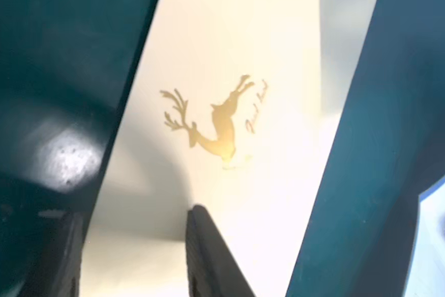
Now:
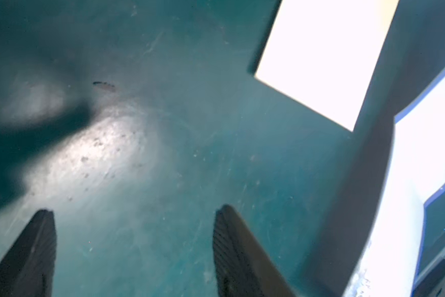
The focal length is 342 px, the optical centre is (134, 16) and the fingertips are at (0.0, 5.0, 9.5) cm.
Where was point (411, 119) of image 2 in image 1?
[438, 196]
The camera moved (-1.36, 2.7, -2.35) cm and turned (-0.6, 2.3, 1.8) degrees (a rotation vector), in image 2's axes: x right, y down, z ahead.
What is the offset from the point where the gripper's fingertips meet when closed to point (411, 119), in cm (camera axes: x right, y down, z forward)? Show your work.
In image 1: (438, 196)
Lens distortion: small
Corrected for the turn = (438, 196) rotated by (0.6, -2.3, -1.8) degrees = (418, 176)
Disparity in y = 176 - 119 = 57 px
Pixels from centre = 176 - 16 = 160 px
Depth = (focal length * move down - pixels from centre * move ahead) / disparity = (342 * 2.7 - 160 * (-2.35)) / 57 = (923.4 - (-376)) / 57 = 1299.4 / 57 = 22.8 cm
Right of the camera: about 18.6 cm
Down from the camera: about 6.4 cm
Offset = (right, down, depth) - fingertips = (18.6, 6.4, 22.8) - (0.0, 5.0, 9.5) = (18.6, 1.4, 13.3) cm
Between the fingers? no
